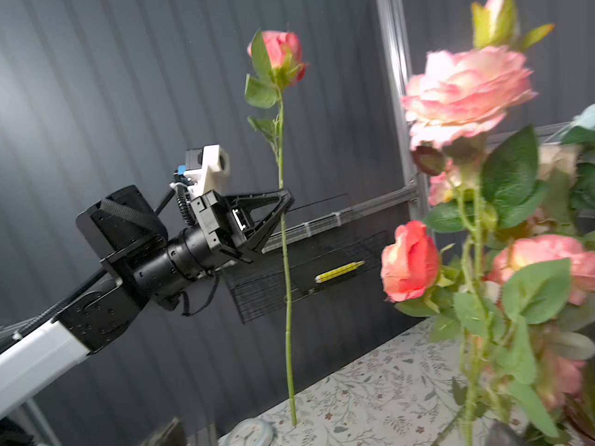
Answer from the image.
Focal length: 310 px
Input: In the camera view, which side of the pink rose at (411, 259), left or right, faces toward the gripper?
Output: Left.
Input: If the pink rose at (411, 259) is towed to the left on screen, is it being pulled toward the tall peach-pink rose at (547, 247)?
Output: No.
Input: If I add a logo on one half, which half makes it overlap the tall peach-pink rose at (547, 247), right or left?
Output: Right.
